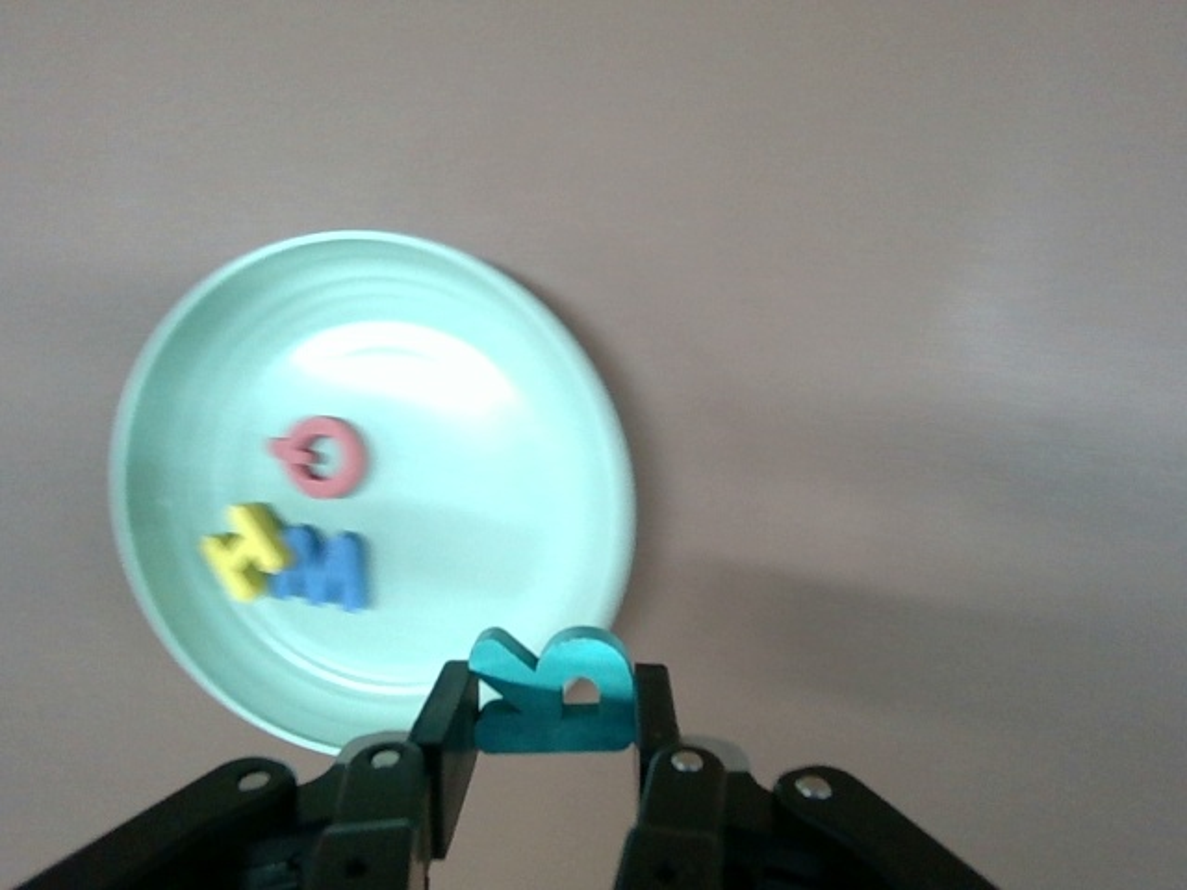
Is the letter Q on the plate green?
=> No, it's pinkish red.
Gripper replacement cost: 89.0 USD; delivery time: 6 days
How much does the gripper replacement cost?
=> The gripper replacement costs 89.0 USD.
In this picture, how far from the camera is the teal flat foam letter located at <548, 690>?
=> Around 5.8 inches.
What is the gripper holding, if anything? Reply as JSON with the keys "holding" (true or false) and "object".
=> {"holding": true, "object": "teal letter R"}
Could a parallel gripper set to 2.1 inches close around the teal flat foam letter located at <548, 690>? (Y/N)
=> Y
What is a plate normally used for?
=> It is normally used for serving or holding food.
